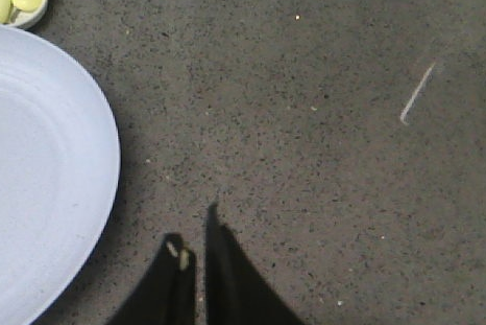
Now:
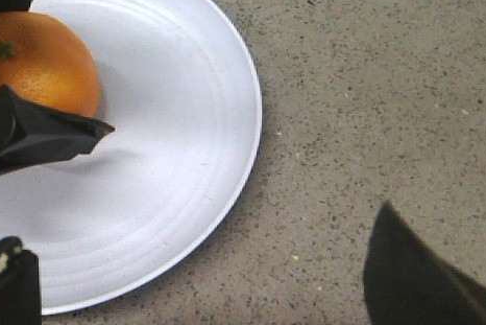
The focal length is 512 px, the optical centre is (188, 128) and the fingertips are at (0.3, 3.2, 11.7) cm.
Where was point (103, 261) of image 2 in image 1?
out of view
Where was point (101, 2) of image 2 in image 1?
out of view
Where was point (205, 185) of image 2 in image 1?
[78, 225]
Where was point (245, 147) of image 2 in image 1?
[110, 181]
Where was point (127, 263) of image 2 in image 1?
[4, 321]
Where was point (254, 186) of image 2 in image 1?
[130, 215]
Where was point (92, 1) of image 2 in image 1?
out of view
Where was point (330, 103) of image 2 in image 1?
[192, 124]
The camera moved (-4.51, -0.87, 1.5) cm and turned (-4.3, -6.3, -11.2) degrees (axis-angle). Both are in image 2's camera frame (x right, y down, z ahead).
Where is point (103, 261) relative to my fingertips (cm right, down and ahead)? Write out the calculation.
In image 1: out of view, so can't triangulate
Depth ≈ 25.4 cm
Right of the camera = (x - centre x) × depth / focal length = (103 - 188) × 25.4 / 512 = -4.2 cm
Down from the camera = (y - centre y) × depth / focal length = (261 - 128) × 25.4 / 512 = 6.6 cm
From the fingertips = (right, down, depth) - fingertips = (-4.2, 6.6, 25.4) - (0.3, 3.2, 11.7) = (-4.5, 3.4, 13.7) cm
Between the fingers? no
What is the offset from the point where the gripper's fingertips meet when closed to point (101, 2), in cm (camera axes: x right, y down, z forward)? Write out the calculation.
In image 1: out of view, so can't triangulate
Depth ≈ 33.9 cm
Right of the camera = (x - centre x) × depth / focal length = (101 - 188) × 33.9 / 512 = -5.8 cm
Down from the camera = (y - centre y) × depth / focal length = (2 - 128) × 33.9 / 512 = -8.3 cm
From the fingertips = (right, down, depth) - fingertips = (-5.8, -8.3, 33.9) - (0.3, 3.2, 11.7) = (-6.1, -11.5, 22.2) cm
Between the fingers? no
